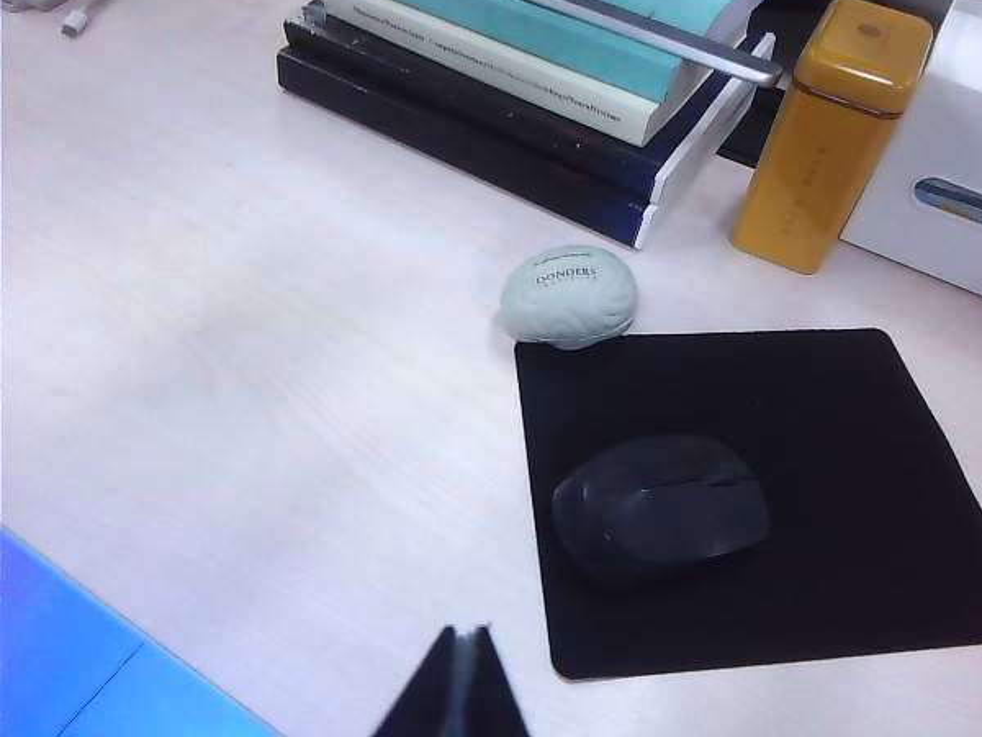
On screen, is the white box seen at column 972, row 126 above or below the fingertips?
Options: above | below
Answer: above
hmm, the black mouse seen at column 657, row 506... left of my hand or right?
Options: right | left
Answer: right
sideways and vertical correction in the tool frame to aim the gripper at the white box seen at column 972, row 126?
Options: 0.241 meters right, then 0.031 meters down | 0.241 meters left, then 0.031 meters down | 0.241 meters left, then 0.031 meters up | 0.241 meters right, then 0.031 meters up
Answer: 0.241 meters right, then 0.031 meters down
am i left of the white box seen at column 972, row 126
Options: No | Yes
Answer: Yes
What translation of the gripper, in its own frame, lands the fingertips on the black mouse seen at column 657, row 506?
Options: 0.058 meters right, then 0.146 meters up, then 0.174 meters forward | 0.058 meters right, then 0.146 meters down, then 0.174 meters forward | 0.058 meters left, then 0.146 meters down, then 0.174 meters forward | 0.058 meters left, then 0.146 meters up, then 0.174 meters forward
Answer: 0.058 meters right, then 0.146 meters down, then 0.174 meters forward
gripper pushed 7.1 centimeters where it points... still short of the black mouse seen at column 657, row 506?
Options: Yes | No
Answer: Yes
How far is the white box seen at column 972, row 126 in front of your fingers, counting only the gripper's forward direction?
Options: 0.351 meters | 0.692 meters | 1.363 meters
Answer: 0.351 meters
